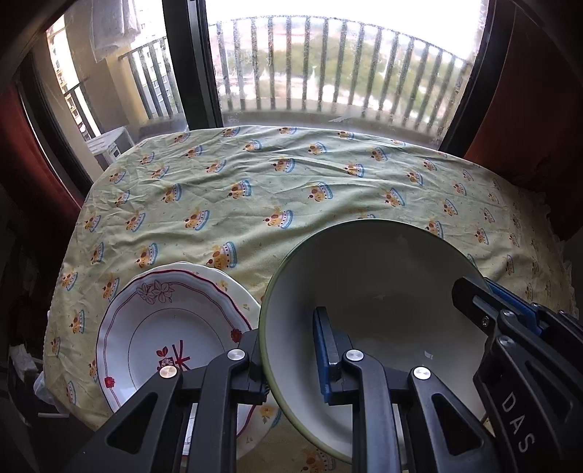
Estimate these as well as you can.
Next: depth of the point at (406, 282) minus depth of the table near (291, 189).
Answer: Approx. -0.196 m
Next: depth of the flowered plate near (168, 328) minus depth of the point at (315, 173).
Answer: Approx. -0.147 m
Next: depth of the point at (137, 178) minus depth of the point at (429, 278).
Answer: Approx. 0.223 m
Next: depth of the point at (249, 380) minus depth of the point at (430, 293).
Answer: Approx. -0.048 m
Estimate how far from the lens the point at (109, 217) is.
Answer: Approx. 0.297 m
